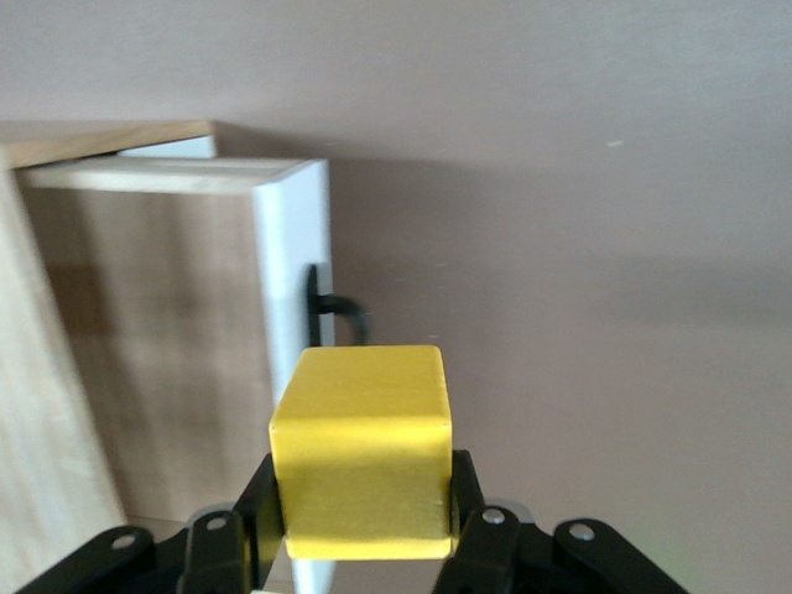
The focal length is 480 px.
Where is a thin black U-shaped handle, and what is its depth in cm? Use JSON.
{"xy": [319, 303], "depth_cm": 27.7}
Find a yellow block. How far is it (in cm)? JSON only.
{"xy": [361, 421], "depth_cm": 13.5}
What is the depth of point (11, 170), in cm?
21.7
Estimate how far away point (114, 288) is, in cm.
29.2
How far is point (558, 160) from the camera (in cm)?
37.2
